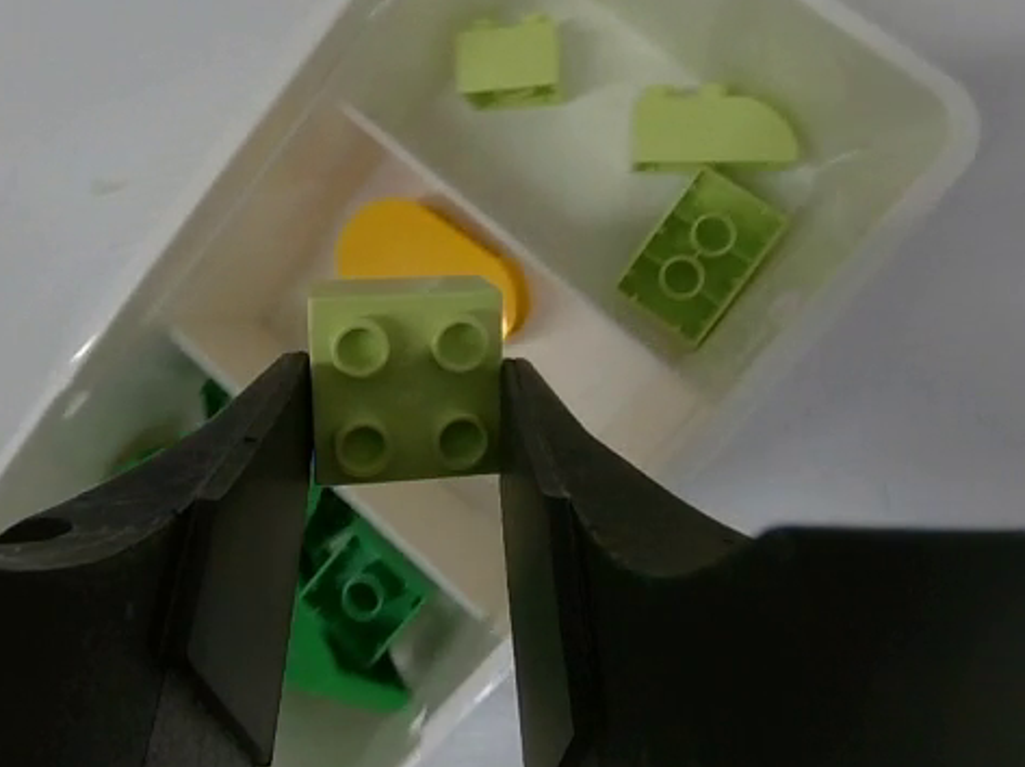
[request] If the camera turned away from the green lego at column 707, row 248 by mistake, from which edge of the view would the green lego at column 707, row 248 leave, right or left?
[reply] right
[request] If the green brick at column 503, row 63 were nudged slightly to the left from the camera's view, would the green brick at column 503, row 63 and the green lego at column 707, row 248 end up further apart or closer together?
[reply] further apart
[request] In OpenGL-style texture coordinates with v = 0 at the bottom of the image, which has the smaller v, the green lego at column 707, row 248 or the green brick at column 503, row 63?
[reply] the green lego
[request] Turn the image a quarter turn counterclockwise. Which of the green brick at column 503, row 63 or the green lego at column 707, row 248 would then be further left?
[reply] the green brick
